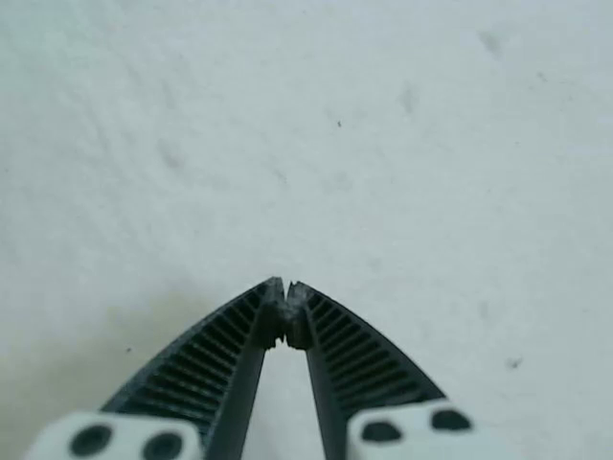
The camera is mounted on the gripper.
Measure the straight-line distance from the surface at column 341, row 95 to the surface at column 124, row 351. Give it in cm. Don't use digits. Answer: seventeen centimetres
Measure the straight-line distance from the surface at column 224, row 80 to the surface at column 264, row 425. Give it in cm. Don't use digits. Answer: seventeen centimetres
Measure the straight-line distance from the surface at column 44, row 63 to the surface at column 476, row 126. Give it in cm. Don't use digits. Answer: twenty-three centimetres
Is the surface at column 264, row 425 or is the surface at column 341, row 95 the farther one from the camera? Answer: the surface at column 341, row 95
